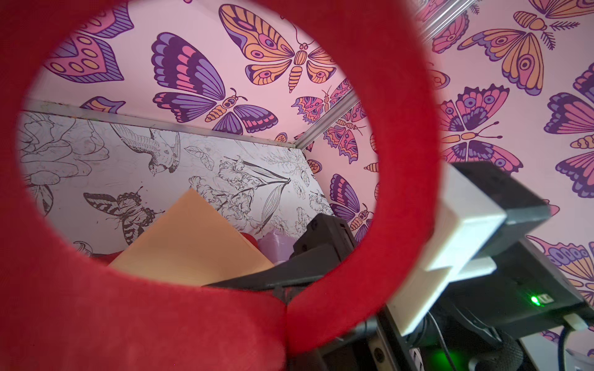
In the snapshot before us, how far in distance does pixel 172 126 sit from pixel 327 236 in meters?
0.417

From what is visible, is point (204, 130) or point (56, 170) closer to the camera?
point (56, 170)

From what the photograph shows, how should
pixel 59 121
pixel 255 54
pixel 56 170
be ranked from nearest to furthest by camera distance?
pixel 56 170 < pixel 59 121 < pixel 255 54

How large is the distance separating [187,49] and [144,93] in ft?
0.348

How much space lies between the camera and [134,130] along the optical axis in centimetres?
35.9

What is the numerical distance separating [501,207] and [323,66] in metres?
0.557

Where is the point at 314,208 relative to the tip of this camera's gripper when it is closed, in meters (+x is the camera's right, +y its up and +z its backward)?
(0.084, -0.026, -0.554)

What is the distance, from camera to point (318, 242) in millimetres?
143

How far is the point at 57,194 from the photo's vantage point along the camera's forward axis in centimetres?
24.9

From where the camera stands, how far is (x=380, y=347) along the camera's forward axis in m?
0.100

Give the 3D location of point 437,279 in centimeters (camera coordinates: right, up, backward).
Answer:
(6.1, -3.7, -8.5)

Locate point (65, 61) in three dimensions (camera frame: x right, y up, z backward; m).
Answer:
(-0.294, 0.151, -0.276)

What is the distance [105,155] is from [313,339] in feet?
1.234

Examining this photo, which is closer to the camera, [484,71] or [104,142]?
[104,142]

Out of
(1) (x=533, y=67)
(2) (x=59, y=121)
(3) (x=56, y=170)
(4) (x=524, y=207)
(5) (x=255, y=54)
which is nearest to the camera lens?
(4) (x=524, y=207)

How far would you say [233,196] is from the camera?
44.1 centimetres

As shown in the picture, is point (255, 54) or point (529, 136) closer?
point (255, 54)

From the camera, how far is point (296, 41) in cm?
43.8

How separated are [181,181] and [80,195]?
0.133 meters

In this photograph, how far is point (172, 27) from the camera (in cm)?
31.0

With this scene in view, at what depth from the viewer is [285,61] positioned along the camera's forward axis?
46.6 centimetres

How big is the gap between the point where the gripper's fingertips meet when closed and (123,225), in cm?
28.7

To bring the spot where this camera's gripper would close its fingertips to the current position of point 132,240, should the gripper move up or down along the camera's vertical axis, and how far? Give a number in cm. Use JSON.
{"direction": "down", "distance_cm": 2.3}

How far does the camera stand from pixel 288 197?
1.903 feet

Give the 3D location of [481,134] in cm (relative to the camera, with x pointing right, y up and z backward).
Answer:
(48.9, 11.1, -52.0)

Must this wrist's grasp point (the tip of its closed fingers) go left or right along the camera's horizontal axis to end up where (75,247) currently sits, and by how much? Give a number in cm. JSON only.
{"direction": "left", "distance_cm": 24.2}

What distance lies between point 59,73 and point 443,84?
793mm
